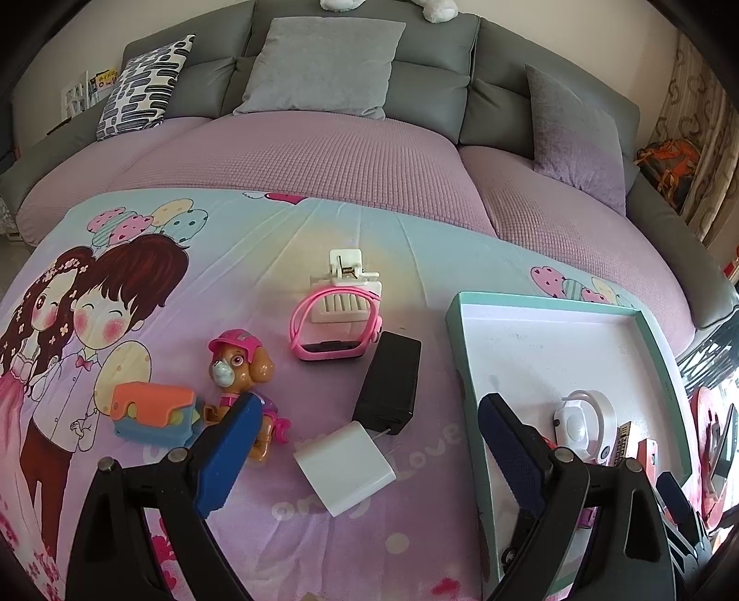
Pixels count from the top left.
(1) A robot computes the horizontal offset from the white clip to the orange-and-blue block toy in image pixels, with x increasing rightward. Is that offset negative or positive?
Solution: Negative
(2) To make the black adapter bump the orange-and-blue block toy by a sideways shove, should the shove go rightward or leftward, as the camera sees it?
Solution: Leftward
(3) If the pink watch and the orange-and-blue block toy swapped places, would the pink watch end up closer to the camera than it is now?
Solution: Yes
